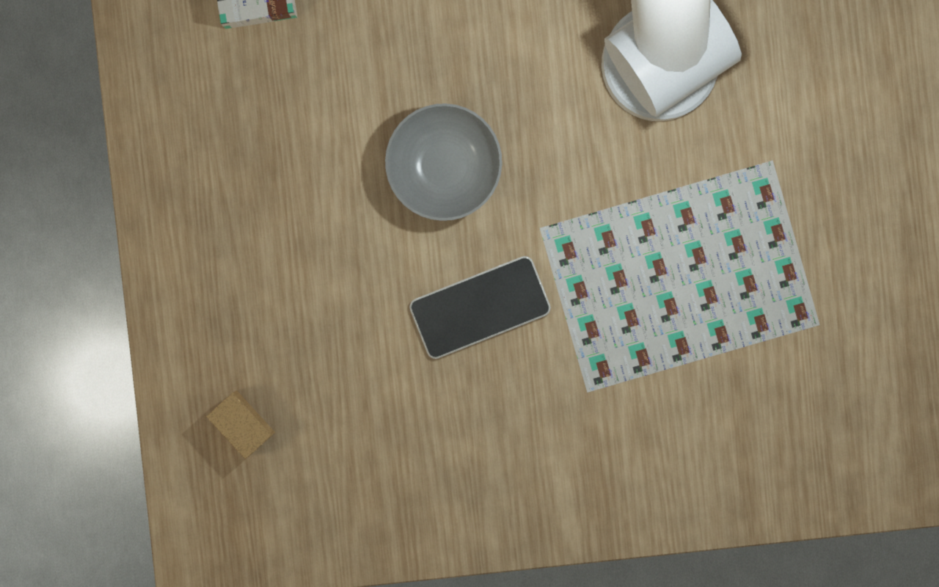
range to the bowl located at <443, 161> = 1.85 m.
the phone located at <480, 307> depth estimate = 1.85 m.
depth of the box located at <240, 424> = 1.82 m.
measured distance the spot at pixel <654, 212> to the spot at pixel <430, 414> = 0.37 m.
